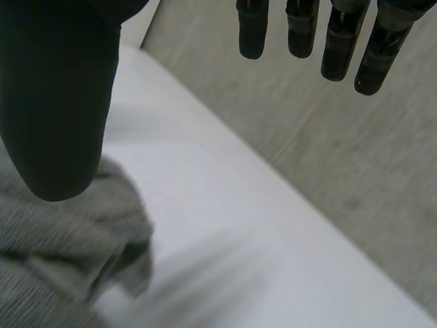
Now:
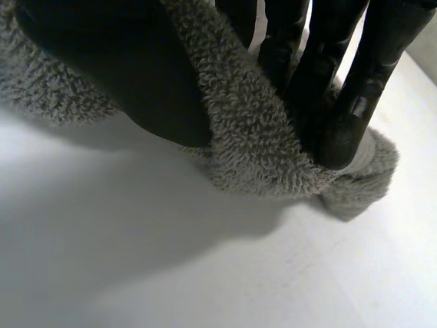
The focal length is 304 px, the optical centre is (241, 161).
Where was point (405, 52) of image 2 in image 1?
[290, 185]
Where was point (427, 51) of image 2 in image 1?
[304, 183]
